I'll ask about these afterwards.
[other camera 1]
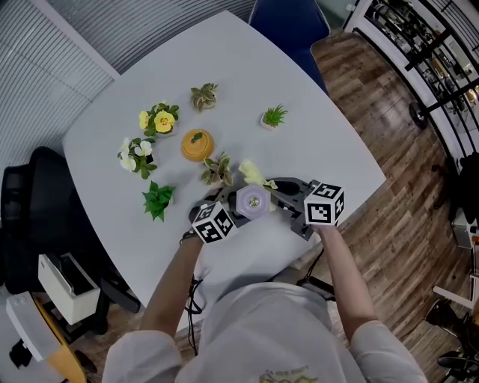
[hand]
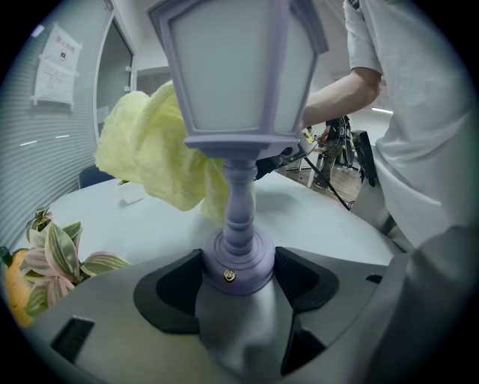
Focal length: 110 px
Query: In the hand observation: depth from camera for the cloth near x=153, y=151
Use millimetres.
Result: Approximately 70 mm.
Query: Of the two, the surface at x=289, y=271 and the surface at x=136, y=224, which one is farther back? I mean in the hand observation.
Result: The surface at x=136, y=224 is more distant.
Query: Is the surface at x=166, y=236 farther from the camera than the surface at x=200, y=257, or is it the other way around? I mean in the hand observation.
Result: The surface at x=166, y=236 is the farther one.
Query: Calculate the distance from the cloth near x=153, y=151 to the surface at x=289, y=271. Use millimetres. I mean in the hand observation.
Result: roughly 131 mm
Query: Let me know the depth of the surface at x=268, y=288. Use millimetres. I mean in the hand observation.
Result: 80 mm or so.
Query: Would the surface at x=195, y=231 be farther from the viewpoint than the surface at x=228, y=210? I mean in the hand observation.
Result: Yes.
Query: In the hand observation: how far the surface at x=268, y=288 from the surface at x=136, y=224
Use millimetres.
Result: Somewhere around 196 mm.
